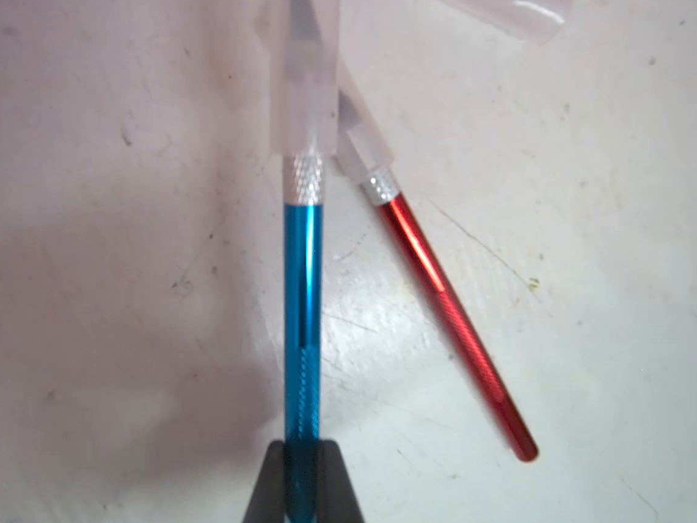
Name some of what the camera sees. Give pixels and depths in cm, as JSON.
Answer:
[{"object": "slim blue metallic carving knife", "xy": [300, 318], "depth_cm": 8.7}]

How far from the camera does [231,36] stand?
90 mm

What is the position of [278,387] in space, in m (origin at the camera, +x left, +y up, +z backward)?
(0.019, -0.031, -0.111)

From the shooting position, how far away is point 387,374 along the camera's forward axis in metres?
0.122

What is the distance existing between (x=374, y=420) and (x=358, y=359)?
0.061 feet

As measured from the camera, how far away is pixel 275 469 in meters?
0.084

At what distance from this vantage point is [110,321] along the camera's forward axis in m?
0.093

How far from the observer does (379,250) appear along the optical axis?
0.374 feet

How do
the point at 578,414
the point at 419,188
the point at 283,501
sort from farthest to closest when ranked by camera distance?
the point at 578,414
the point at 419,188
the point at 283,501

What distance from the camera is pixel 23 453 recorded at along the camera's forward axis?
9.1cm

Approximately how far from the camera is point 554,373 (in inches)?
5.70

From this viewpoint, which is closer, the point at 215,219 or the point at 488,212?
the point at 215,219

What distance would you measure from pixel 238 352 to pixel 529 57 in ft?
0.364

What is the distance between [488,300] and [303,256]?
7.0 cm

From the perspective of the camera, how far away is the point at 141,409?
0.099 meters

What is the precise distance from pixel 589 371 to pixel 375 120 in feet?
0.356

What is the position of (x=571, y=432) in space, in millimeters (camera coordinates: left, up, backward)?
(-73, -53, -152)

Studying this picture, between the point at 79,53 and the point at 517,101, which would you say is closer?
the point at 79,53
